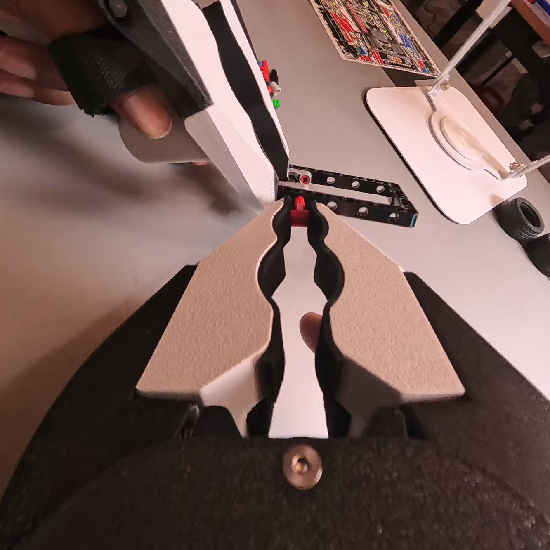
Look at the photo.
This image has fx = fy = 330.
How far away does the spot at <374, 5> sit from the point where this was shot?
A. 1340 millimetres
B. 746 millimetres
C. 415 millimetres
C

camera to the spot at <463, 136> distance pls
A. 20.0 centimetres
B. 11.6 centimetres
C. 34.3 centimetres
C

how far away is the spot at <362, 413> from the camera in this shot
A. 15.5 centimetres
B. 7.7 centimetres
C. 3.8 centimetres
B

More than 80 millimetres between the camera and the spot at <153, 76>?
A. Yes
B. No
A

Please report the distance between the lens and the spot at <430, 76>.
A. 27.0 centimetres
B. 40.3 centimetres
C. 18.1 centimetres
B

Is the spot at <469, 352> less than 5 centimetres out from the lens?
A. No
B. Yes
A

